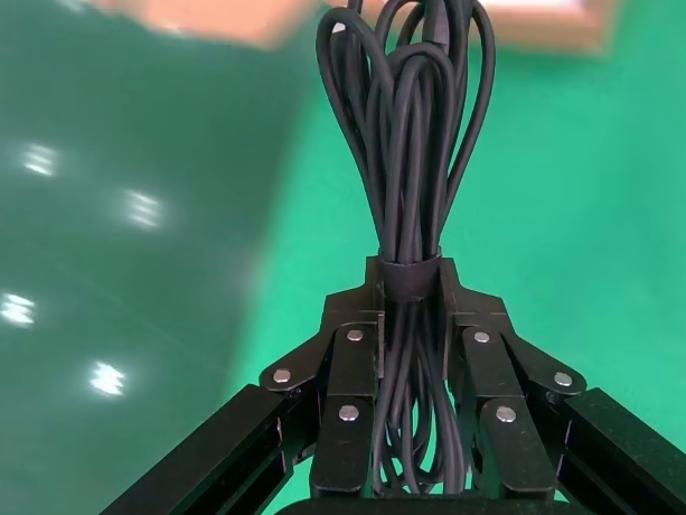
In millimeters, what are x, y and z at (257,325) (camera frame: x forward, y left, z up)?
(418, 71, -57)

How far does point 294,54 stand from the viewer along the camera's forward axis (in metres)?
0.38

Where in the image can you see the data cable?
[405,170]

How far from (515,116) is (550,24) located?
0.179 ft

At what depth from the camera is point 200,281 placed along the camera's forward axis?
0.45 metres

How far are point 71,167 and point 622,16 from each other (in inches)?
20.74

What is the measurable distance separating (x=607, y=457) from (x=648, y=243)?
0.22 metres

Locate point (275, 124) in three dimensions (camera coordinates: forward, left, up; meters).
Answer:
(0.392, 0.052, 0.105)

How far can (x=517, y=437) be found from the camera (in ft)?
0.28

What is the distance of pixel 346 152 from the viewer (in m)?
0.36

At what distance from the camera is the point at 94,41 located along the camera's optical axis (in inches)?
19.81

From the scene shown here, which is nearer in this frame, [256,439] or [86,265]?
[256,439]

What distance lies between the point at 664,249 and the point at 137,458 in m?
0.52

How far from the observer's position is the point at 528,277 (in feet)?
0.97

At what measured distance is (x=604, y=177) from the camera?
0.27 meters

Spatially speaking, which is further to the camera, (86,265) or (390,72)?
(86,265)

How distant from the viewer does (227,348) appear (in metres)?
0.44

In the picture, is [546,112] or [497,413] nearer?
[497,413]
